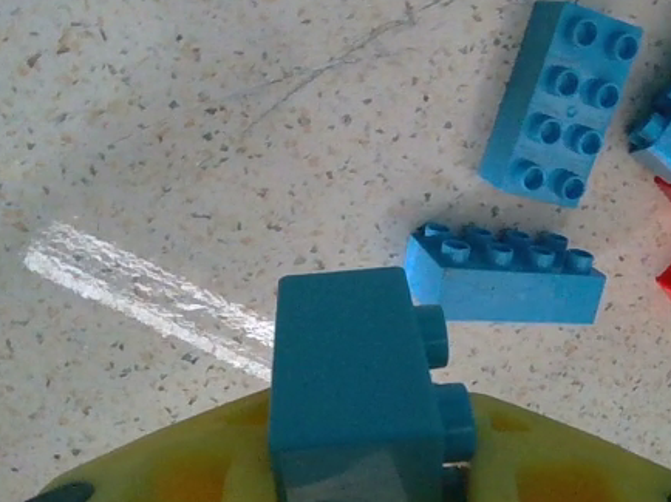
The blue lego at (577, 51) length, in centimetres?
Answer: Approx. 6.1 centimetres.
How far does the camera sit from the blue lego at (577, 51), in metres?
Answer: Approx. 0.191 metres.
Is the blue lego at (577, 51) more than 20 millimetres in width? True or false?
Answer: True.
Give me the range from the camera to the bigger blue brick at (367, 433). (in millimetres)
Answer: Approx. 69 millimetres.
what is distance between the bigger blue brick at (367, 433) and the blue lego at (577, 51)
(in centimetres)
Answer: Approx. 15.7 centimetres.
